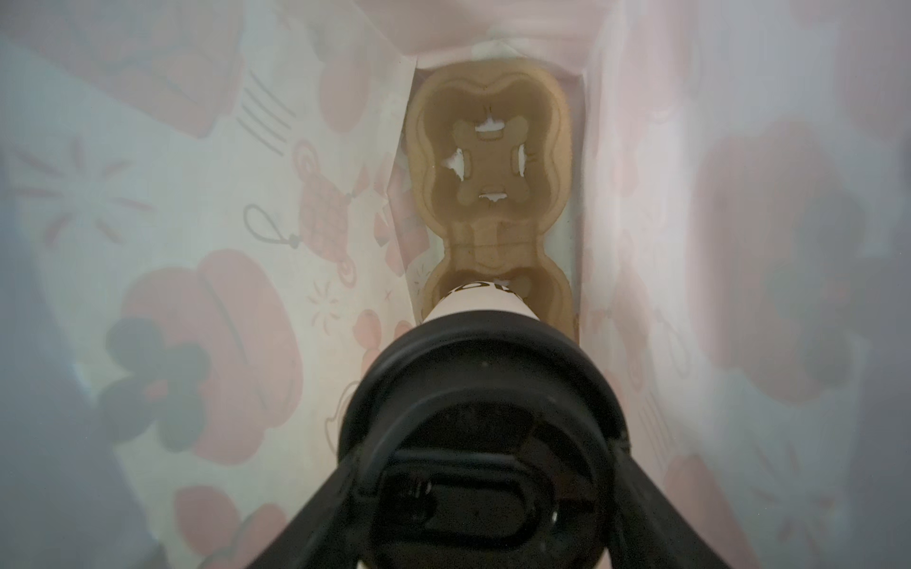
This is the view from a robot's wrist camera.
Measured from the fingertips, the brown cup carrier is 6.7 inches away.
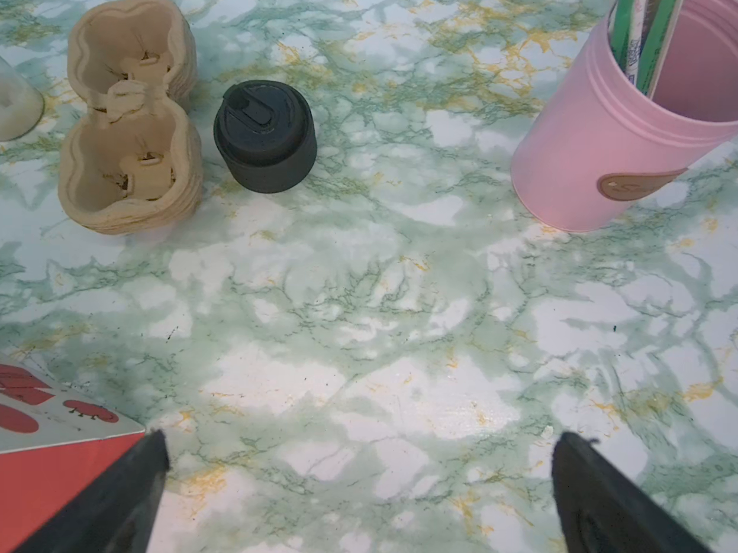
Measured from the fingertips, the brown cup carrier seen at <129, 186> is 13.4 inches away.
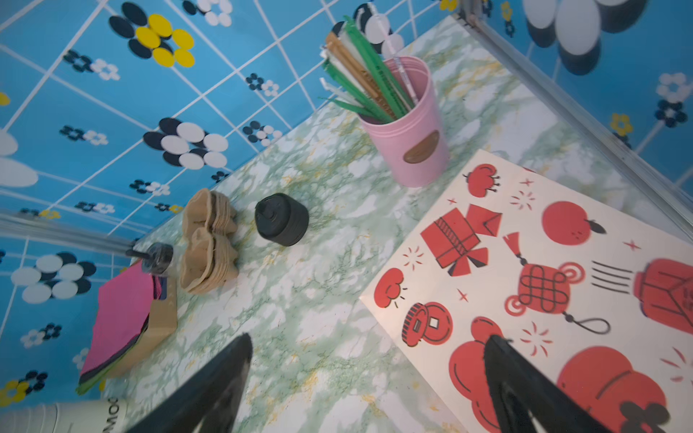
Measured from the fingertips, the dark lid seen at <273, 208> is 16.0 inches away.
